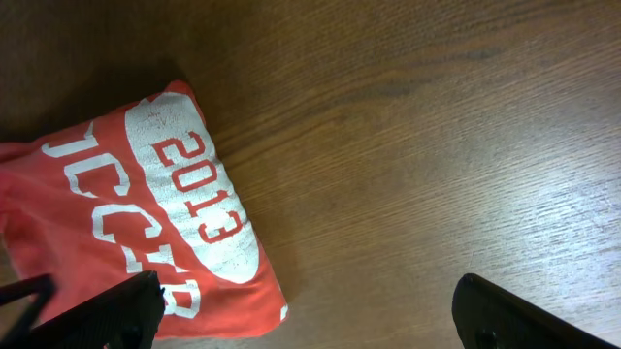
how far r the fingers from the fabric seen at (121, 207)
Measure in centimetres. Format: JSON
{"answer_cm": 16.8}
